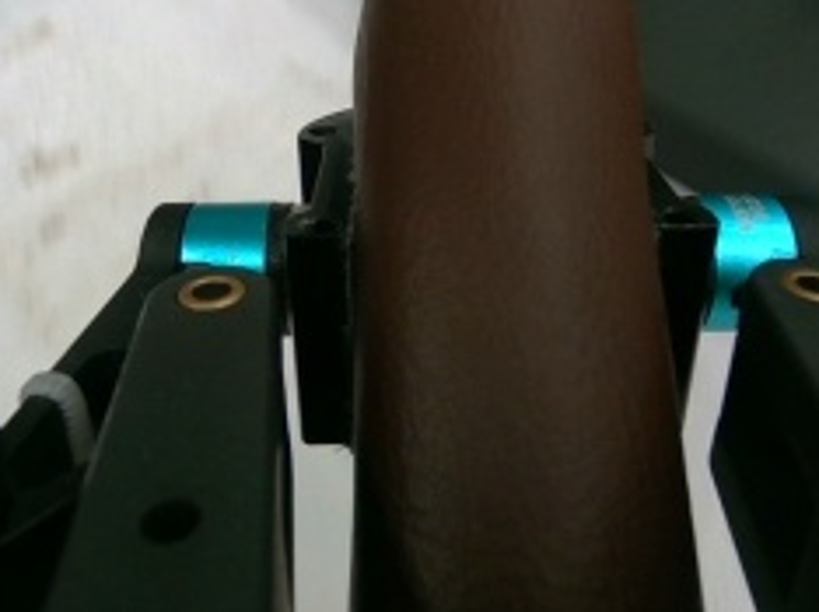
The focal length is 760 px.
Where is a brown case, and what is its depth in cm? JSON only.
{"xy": [516, 229], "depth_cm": 7.0}
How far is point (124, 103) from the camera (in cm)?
27.7
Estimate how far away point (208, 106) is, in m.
0.27
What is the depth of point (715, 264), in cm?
8.8
